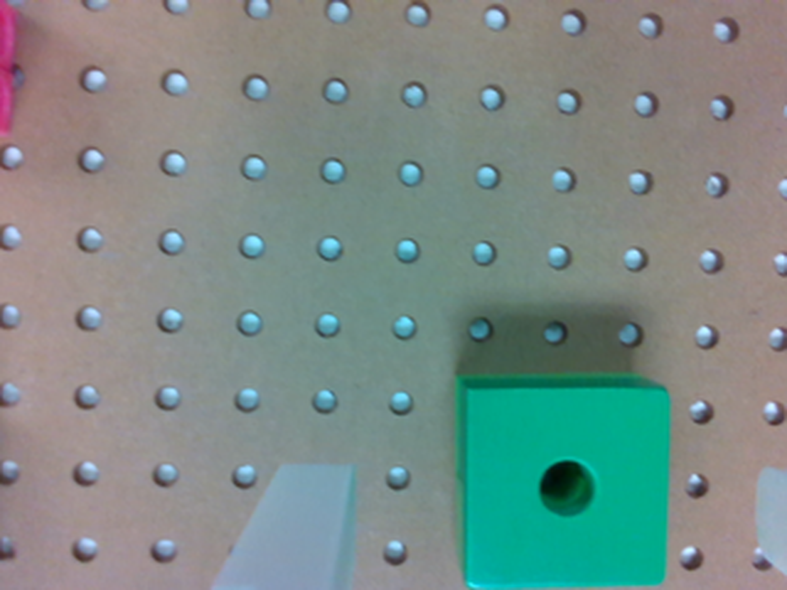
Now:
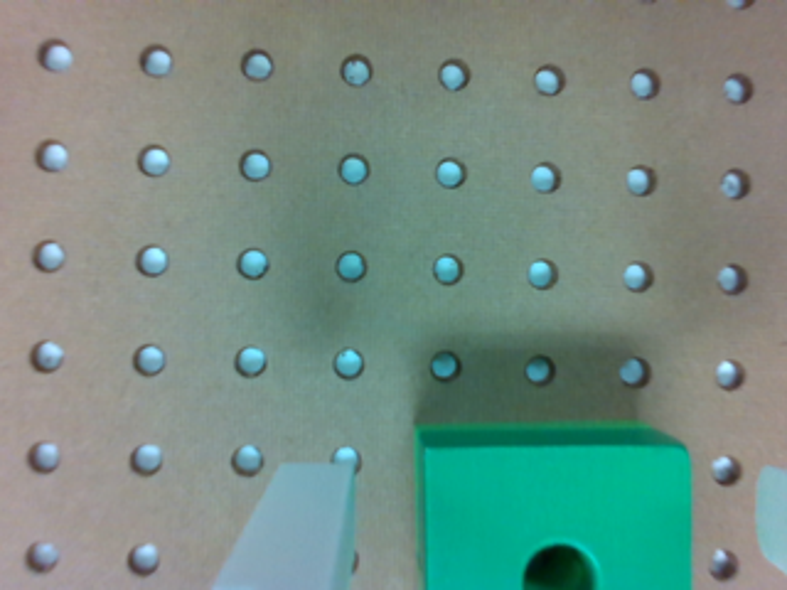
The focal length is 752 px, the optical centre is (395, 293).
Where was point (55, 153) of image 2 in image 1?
[174, 160]
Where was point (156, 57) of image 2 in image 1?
[254, 84]
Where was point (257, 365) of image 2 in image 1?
[332, 328]
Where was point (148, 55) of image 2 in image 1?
[248, 82]
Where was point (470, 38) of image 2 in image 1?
[505, 67]
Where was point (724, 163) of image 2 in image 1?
[708, 168]
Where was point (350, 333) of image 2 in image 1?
[405, 303]
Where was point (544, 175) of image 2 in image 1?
[563, 178]
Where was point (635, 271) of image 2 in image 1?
[634, 255]
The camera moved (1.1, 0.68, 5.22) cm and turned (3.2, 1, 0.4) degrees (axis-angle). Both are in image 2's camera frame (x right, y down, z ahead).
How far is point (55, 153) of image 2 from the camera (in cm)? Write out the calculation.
Same point in image 1: (174, 160)
Lens distortion: small
Without the rotation = (174, 160) rotated by (-3.2, -1, -0.4) degrees = (161, 204)
Disparity in x = 161 - 55 = 106 px
Pixels from centre = 161 - 395 = -234 px
Depth = (focal length · move right - pixels from centre · move ahead) / disparity = (752 · 1.1 - (-234) · 5.22) / 106 = (827.2 - (-1221.48)) / 106 = 2048.68 / 106 = 19.3 cm
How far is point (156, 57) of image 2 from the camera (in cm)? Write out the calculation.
Same point in image 1: (254, 84)
Lens distortion: small
Without the rotation = (254, 84) rotated by (-3.2, -1, -0.4) degrees = (241, 129)
Disparity in x = 241 - 156 = 85 px
Pixels from centre = 241 - 395 = -154 px
Depth = (focal length · move right - pixels from centre · move ahead) / disparity = (752 · 1.1 - (-154) · 5.22) / 85 = (827.2 - (-803.88)) / 85 = 1631.08 / 85 = 19.2 cm
